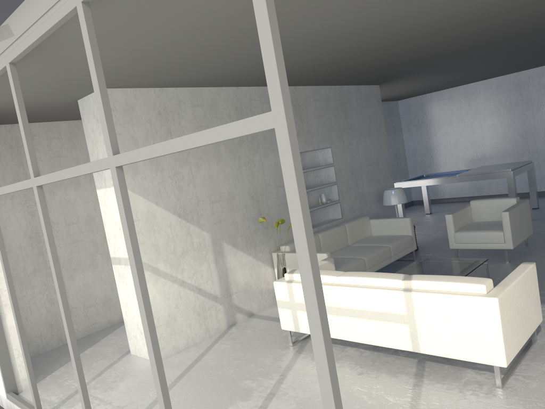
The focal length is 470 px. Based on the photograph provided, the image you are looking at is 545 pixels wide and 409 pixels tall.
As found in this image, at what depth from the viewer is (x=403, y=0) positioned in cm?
306

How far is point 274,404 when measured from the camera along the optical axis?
321cm

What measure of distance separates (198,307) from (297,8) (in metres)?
3.01

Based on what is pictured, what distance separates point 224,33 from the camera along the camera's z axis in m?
3.09

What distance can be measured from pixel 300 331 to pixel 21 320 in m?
2.18

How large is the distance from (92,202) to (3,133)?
47.2 inches

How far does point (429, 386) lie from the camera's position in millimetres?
3092

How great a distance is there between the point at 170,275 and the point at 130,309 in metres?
0.50

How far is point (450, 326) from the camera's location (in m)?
3.05

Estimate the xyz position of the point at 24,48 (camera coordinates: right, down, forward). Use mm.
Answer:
(-1310, -822, 2491)

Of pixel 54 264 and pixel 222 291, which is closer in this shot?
pixel 54 264

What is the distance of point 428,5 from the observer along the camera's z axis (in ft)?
10.8

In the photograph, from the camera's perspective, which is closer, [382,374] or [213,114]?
[382,374]

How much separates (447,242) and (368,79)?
2.65m

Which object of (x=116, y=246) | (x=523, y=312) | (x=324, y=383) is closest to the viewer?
(x=324, y=383)

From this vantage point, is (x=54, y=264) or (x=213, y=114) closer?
(x=54, y=264)

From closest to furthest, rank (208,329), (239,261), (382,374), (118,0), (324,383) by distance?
(324,383), (118,0), (382,374), (208,329), (239,261)

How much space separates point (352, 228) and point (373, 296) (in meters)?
2.85

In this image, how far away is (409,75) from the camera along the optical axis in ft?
22.5

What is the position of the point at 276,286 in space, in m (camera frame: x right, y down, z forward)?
(0.03, 0.71, 4.10)

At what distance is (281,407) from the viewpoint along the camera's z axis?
3150mm

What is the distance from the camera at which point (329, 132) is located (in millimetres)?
6400

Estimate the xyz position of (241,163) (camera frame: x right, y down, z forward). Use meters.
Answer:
(-0.34, -0.45, 5.22)
